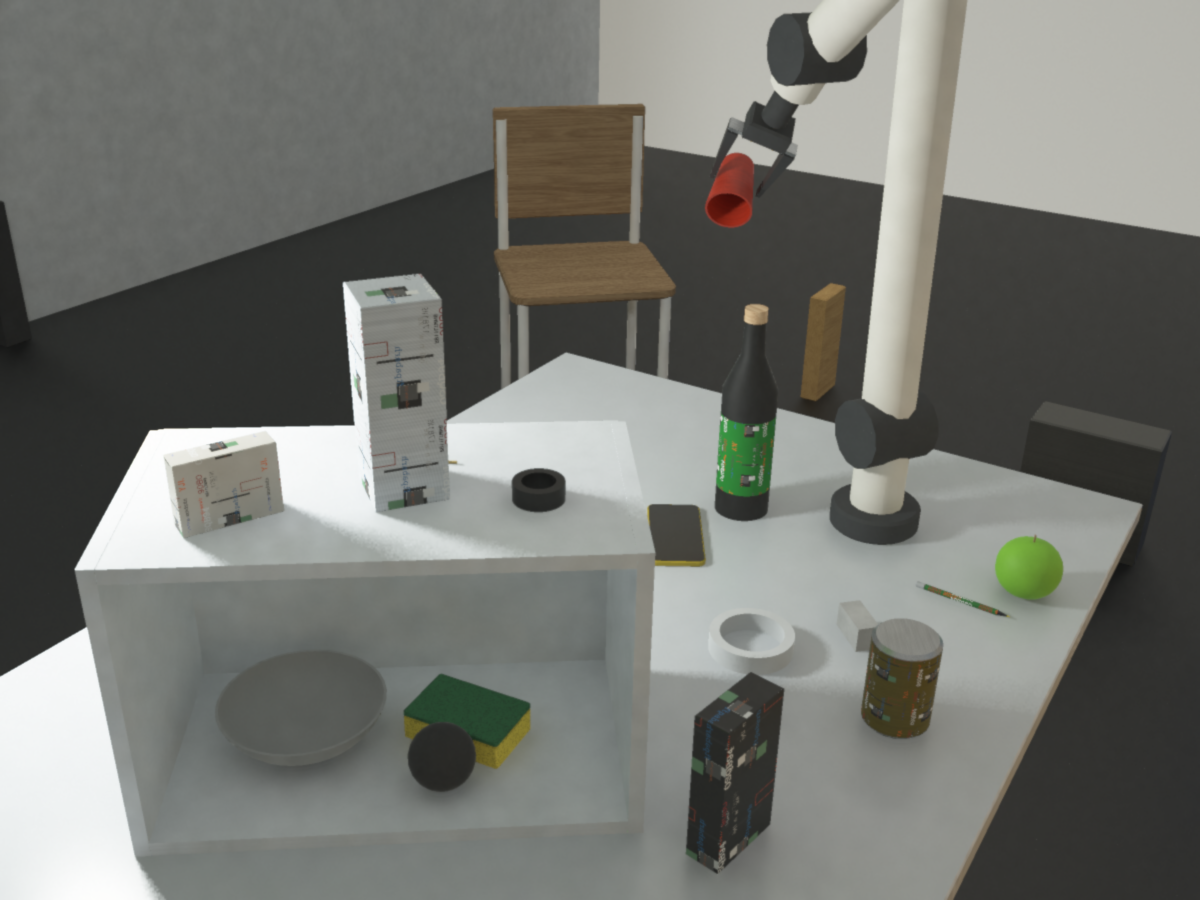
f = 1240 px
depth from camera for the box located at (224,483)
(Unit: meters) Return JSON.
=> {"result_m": 1.06}
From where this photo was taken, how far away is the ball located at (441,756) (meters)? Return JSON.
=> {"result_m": 1.19}
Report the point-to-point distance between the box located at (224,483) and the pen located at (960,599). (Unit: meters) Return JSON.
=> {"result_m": 0.93}
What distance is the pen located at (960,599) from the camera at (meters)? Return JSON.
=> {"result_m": 1.56}
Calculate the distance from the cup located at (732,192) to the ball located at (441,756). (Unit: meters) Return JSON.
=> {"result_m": 1.01}
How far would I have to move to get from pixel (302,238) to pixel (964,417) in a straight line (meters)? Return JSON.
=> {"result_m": 2.79}
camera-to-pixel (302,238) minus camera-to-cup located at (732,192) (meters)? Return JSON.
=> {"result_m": 3.21}
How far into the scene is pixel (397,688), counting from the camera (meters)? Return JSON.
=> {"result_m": 1.37}
